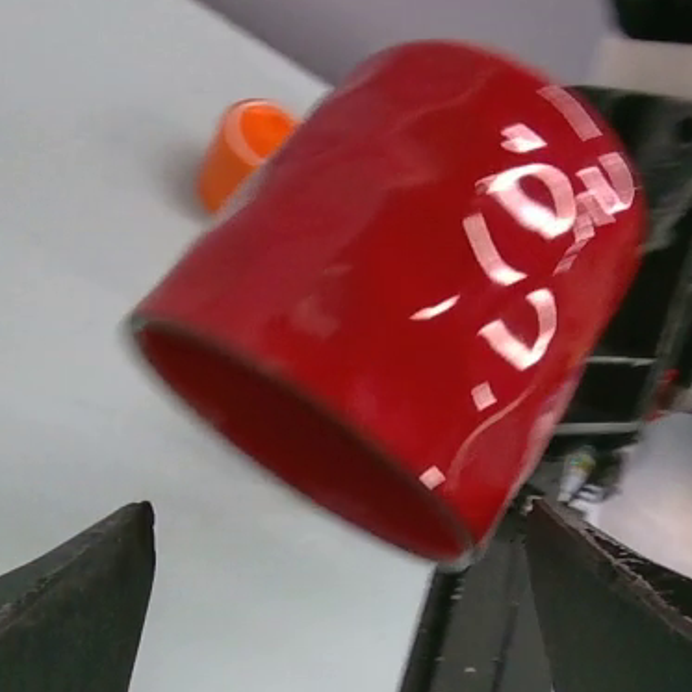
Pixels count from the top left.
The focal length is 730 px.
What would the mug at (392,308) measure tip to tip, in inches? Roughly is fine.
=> 4 inches
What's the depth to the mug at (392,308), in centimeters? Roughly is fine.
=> 12 centimeters
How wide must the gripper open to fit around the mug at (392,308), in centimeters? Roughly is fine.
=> 8 centimeters
